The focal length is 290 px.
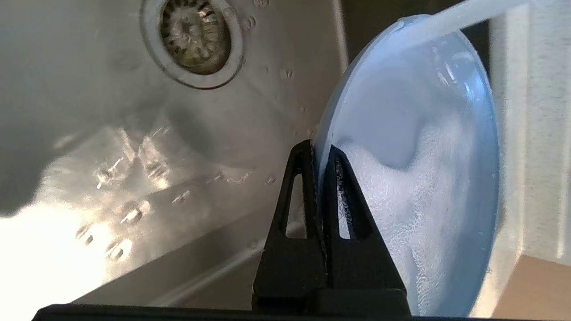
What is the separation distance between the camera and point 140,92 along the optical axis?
263 millimetres

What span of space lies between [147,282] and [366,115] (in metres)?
0.263

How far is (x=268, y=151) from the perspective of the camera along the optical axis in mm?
372

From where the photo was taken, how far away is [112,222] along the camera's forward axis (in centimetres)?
25.6

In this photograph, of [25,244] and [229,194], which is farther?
[229,194]

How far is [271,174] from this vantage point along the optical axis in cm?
37.9

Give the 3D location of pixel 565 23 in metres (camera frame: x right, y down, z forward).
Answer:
(0.369, -0.183, 0.376)

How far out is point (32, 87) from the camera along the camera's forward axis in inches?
8.35

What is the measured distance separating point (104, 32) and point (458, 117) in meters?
0.283

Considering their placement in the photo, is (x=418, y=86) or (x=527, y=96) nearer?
(x=418, y=86)

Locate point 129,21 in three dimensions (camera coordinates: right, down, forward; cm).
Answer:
(-13.5, -12.4, 25.2)

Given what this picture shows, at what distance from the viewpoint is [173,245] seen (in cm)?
29.8

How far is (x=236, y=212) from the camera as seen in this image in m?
0.348

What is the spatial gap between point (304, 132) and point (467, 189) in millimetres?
240

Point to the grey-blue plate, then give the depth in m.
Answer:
(415,169), 0.184 m

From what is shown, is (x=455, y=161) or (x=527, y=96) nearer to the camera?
(x=455, y=161)

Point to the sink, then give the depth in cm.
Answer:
(89, 112), 23.8 cm

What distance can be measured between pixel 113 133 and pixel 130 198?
60 mm

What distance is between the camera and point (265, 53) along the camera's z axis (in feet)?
1.156
